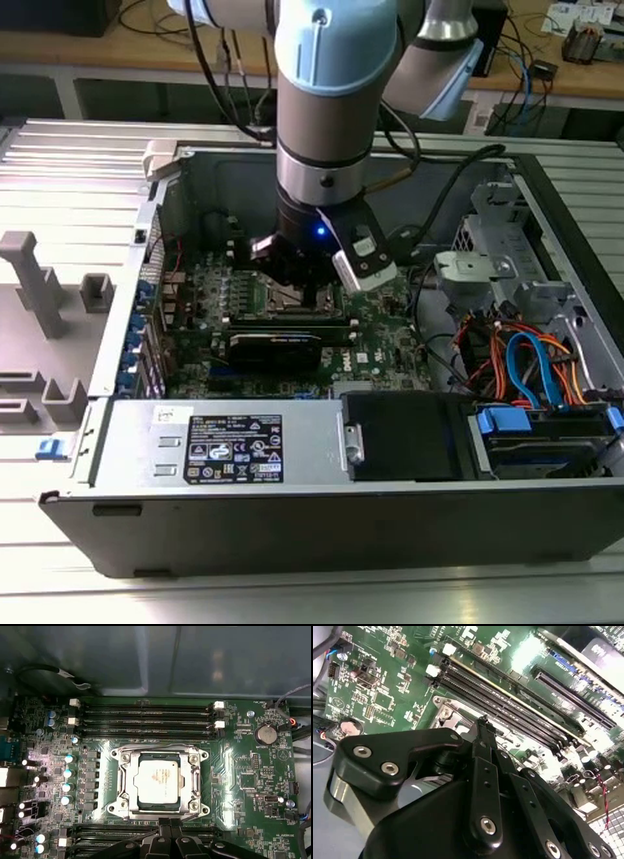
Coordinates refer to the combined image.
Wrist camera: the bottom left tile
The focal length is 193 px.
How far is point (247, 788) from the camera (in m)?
0.197
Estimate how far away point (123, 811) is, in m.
0.190
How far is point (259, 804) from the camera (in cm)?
19.5
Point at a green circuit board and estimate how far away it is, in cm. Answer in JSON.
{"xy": [243, 771], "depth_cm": 20.0}
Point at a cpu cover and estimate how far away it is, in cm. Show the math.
Location: (127, 780)
Opposite edges: (157, 820), (158, 744)
Apparent size = sqrt((158 - 157)**2 + (820 - 744)**2) = 76 px
Physical size ~ 7.6 cm
Depth = focal length * physical size / apparent size = 193 * 7.6 / 76 = 19.3 cm
